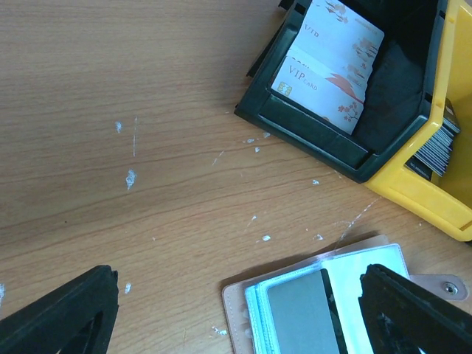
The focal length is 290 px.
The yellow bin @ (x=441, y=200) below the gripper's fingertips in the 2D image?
no

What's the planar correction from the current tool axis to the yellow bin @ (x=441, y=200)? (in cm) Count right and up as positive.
[16.8, -4.4]

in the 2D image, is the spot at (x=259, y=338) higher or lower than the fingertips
lower

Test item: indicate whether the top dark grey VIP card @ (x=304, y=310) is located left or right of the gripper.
right

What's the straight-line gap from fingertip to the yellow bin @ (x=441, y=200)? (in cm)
22.0

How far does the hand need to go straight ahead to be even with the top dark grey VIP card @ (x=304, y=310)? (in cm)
7.5

